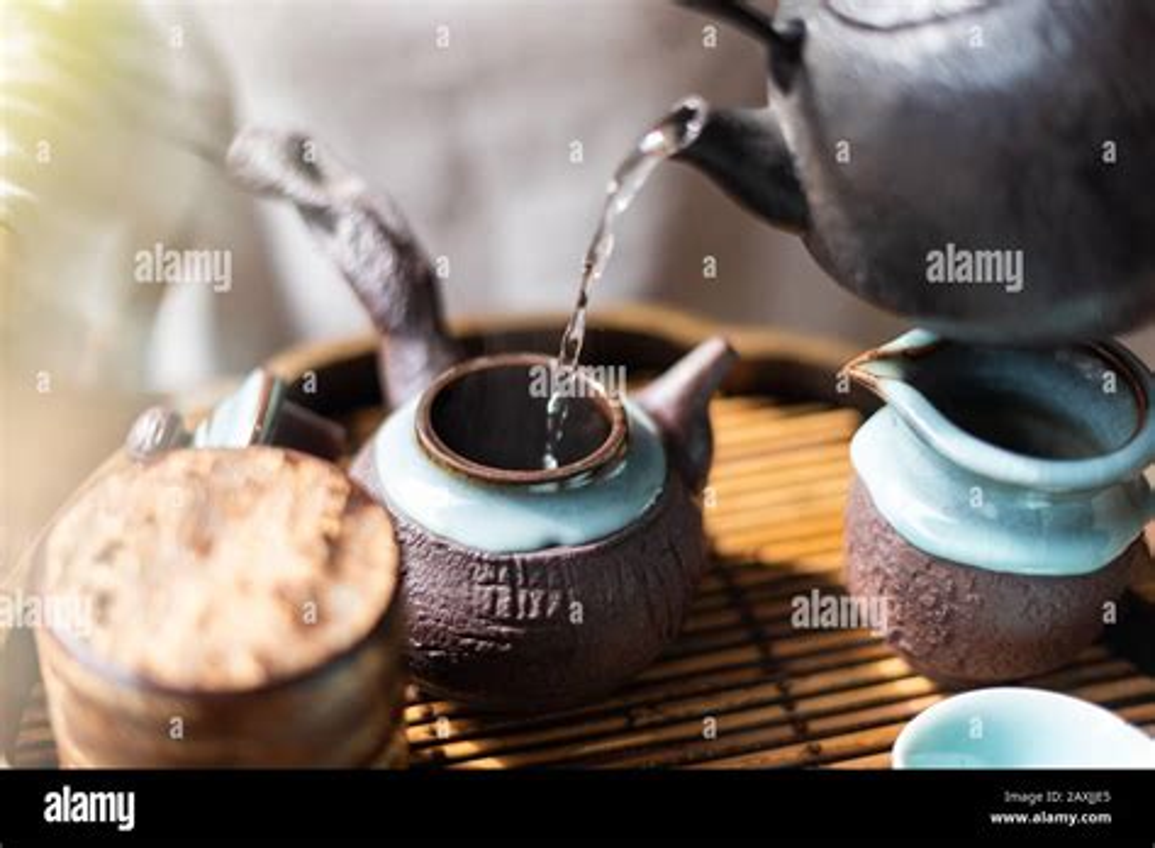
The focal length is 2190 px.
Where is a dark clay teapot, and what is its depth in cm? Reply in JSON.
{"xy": [488, 478], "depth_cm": 54.1}
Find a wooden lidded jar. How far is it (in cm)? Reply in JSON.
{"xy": [222, 617], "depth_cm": 48.3}
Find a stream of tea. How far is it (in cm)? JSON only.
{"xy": [600, 254], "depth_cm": 58.2}
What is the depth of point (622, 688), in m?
0.581
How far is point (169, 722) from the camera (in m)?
0.472
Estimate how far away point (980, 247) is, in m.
0.501
